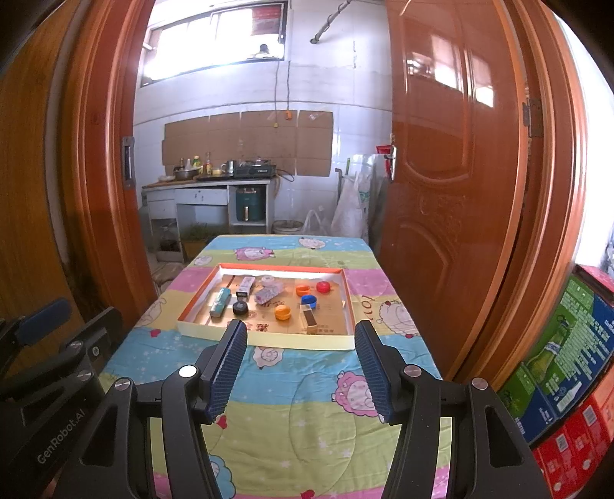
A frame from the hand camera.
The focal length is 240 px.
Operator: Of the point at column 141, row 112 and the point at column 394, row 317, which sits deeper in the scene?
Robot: The point at column 141, row 112
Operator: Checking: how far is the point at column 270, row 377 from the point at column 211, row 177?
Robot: 1.80 m
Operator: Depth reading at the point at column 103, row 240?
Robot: 0.30 m
